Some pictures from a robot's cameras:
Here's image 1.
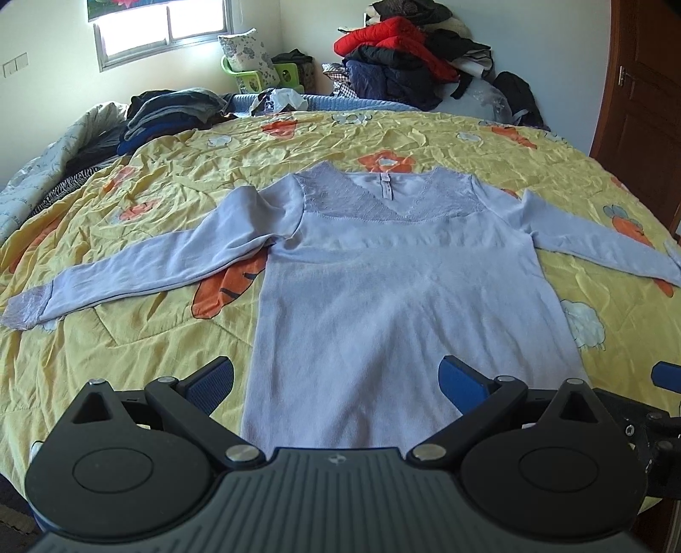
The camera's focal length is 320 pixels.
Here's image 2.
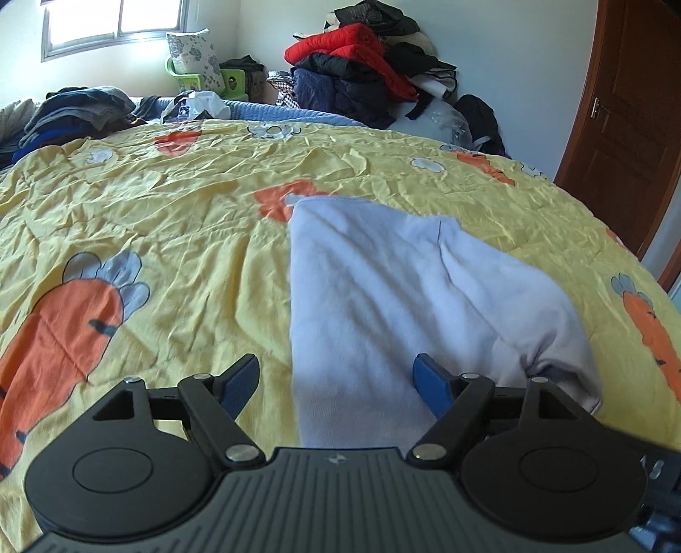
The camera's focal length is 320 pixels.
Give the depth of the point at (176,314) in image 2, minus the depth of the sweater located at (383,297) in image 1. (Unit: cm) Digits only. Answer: -9.2
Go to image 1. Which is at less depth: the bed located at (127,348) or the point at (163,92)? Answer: bed located at (127,348)
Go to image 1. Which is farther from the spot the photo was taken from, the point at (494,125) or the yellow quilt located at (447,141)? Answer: point at (494,125)
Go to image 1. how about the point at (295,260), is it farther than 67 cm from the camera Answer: No.
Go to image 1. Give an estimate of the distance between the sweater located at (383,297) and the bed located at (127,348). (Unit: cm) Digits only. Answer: 24.7
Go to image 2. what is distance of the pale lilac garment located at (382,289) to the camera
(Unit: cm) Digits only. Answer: 20.7
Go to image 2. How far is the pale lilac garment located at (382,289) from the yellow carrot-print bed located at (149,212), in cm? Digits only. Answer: 24.6
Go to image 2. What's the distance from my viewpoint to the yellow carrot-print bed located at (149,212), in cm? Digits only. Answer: 28.1
